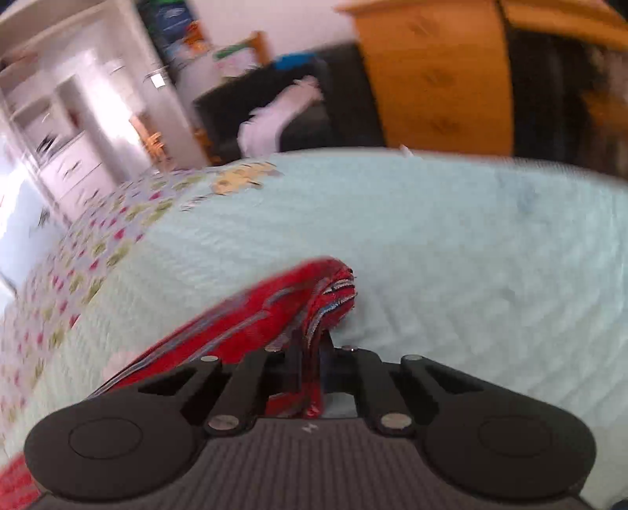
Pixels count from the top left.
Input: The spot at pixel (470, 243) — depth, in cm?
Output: The spot at pixel (470, 243) sits about 16.5 cm away.
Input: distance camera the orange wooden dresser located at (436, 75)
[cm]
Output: Approximately 63.9 cm.
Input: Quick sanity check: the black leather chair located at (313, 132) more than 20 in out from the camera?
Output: yes
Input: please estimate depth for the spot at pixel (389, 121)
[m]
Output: About 0.834 m from the camera.
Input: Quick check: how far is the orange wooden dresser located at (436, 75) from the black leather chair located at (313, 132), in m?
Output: That's roughly 0.426 m.
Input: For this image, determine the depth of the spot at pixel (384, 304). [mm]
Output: Its depth is about 161 mm.
